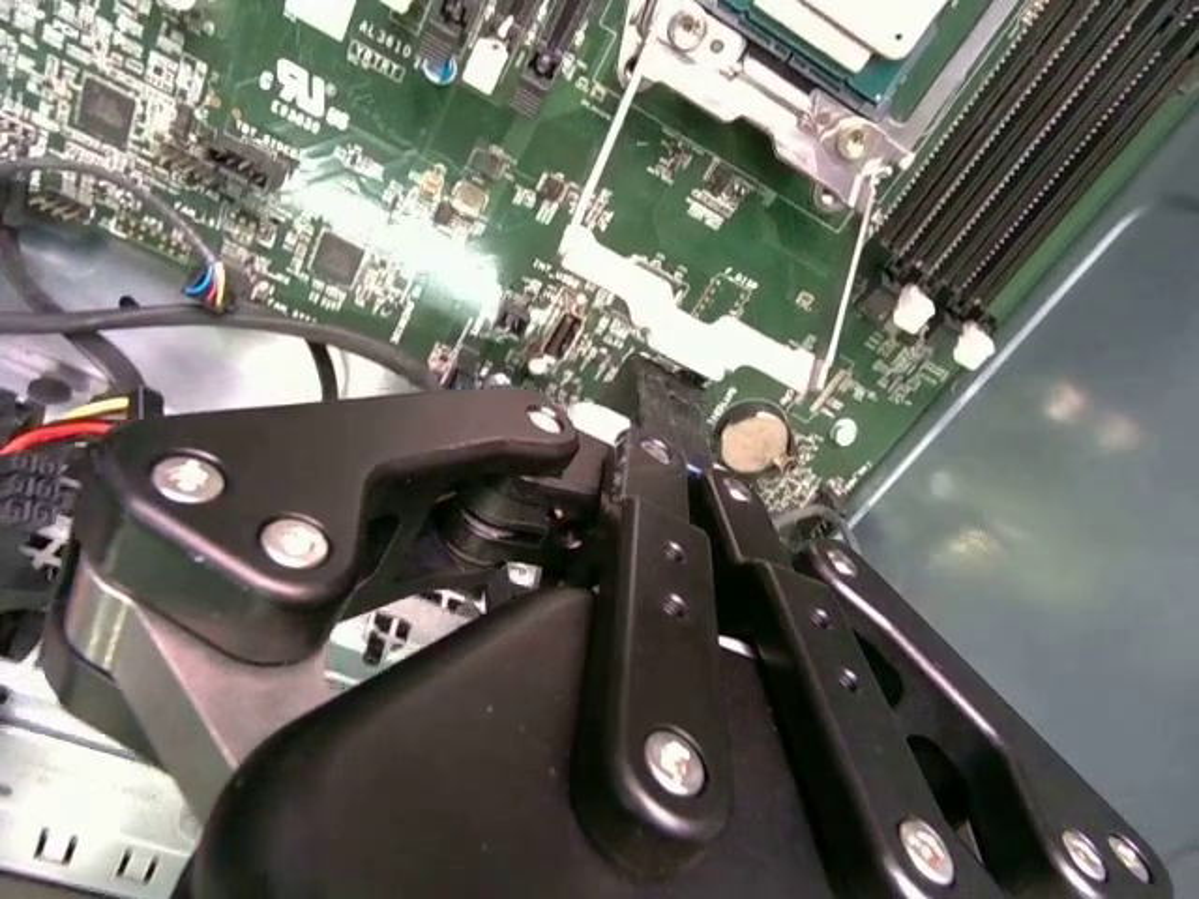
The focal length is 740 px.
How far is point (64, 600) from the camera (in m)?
0.073
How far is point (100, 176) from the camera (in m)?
0.172
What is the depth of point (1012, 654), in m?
0.206
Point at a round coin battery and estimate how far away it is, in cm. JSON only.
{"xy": [754, 441], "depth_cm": 21.1}
